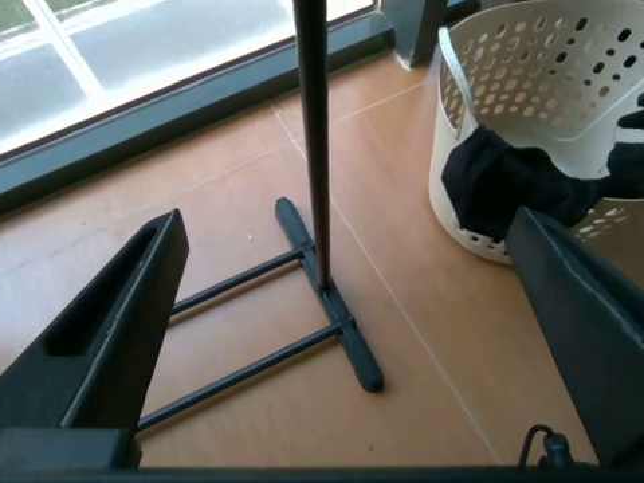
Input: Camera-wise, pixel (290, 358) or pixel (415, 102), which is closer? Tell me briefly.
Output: It's pixel (290, 358).
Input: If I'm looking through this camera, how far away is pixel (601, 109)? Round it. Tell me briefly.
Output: 0.56 m from the camera.
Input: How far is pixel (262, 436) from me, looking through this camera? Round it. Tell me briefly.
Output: About 0.50 m.
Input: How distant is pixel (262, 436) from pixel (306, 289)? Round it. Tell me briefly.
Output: Just about 0.19 m.
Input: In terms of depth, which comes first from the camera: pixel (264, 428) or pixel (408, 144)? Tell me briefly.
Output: I'd say pixel (264, 428).
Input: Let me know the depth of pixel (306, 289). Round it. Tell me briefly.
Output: Roughly 0.58 m from the viewpoint.
